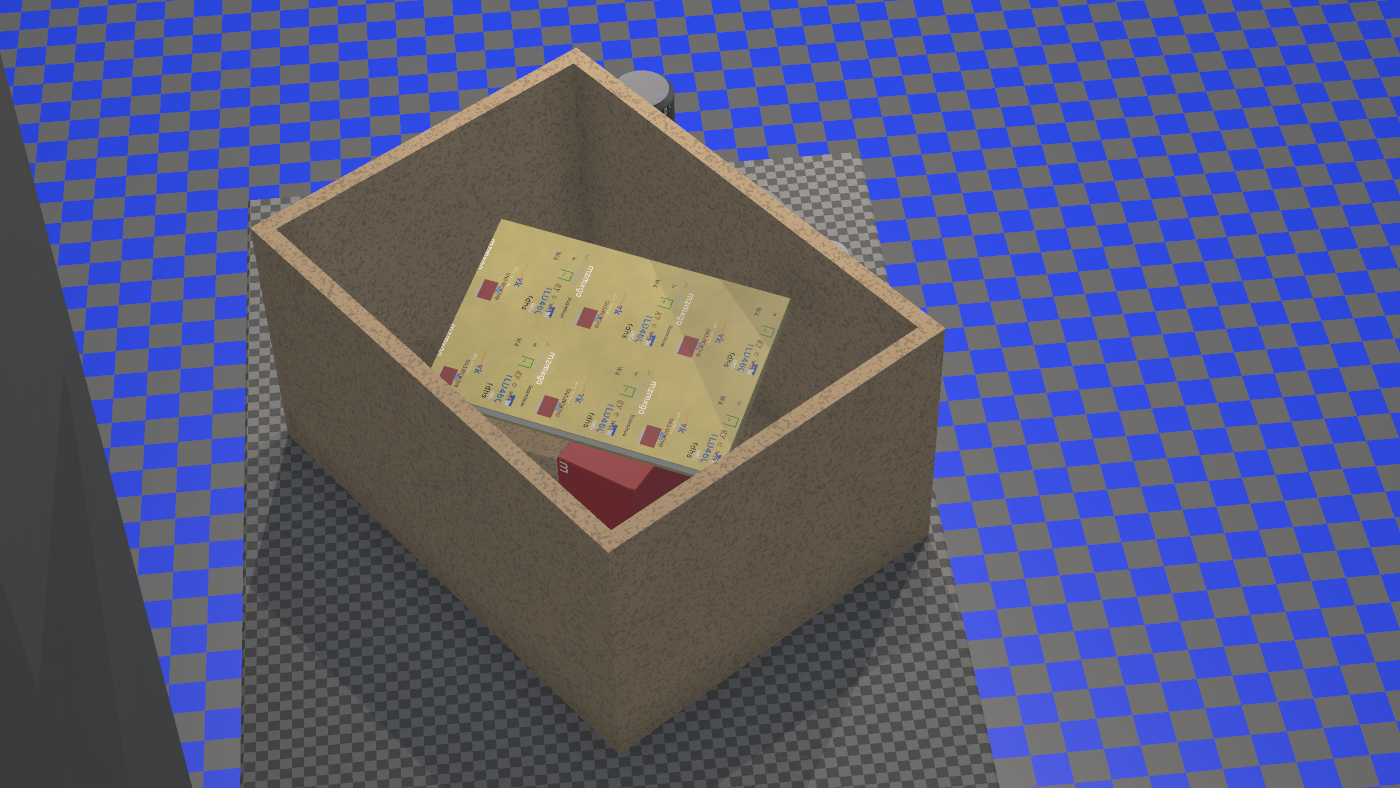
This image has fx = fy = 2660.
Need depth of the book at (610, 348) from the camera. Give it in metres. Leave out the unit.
1.89
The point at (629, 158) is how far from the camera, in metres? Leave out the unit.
2.02
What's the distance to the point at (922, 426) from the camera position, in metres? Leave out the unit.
1.88
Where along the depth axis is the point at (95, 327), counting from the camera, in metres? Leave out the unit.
3.36
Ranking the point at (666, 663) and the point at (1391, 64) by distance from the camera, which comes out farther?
point at (1391, 64)
